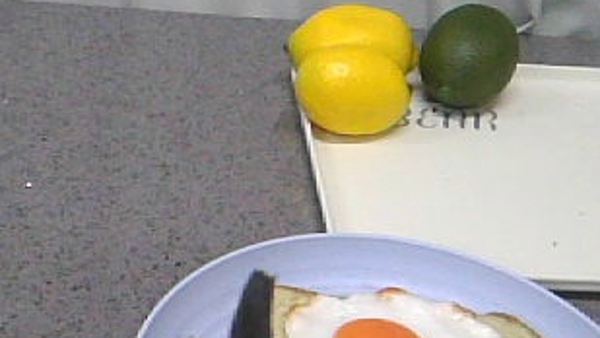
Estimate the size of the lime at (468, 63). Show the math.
Actual span ≈ 7.2 cm
Endpoints: (468, 4), (468, 107)
Apparent span = 107 − 4 = 103 px
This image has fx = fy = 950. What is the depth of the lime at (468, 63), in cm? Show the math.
Depth = focal length × actual span / apparent span = 950 × 7.2 / 103 = 66.4 cm
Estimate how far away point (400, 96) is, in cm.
61.2
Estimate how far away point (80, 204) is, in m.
0.543
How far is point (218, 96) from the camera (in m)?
0.671
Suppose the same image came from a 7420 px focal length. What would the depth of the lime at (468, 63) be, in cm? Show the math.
Depth = focal length × actual span / apparent span = 7420 × 7.2 / 103 = 518.7 cm
